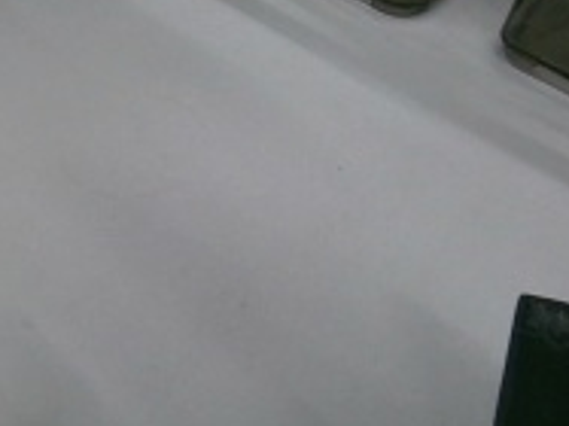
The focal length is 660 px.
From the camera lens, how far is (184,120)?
6.95 inches

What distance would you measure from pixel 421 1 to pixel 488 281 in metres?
0.100

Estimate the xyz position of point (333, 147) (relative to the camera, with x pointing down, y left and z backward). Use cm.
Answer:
(-1.6, -1.1, -17.3)

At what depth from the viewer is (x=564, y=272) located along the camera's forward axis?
0.152 m

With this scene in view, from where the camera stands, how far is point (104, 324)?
0.133 metres

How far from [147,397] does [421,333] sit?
0.056 metres

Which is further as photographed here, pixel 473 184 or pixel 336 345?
pixel 473 184

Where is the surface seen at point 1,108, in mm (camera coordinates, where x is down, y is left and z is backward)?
(-30, 78, -175)

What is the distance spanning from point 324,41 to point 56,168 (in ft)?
0.288

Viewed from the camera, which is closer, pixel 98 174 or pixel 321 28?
pixel 98 174

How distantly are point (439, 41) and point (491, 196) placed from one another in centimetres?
6.0

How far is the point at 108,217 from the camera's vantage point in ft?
0.498

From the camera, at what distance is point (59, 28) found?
7.91 inches

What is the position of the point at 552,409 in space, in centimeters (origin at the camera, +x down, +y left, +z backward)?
(2.4, -3.2, -8.6)

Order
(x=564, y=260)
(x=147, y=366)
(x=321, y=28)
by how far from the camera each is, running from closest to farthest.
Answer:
(x=147, y=366) → (x=564, y=260) → (x=321, y=28)

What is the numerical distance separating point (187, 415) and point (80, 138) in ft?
0.274

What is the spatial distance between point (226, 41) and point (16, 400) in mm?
124

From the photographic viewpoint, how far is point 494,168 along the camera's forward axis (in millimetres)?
171

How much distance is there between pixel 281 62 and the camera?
195 mm

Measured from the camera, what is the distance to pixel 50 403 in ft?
0.392

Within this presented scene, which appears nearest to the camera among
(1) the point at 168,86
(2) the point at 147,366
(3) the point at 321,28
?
(2) the point at 147,366

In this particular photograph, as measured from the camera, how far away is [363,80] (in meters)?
0.191

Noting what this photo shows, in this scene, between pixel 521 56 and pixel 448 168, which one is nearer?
pixel 448 168
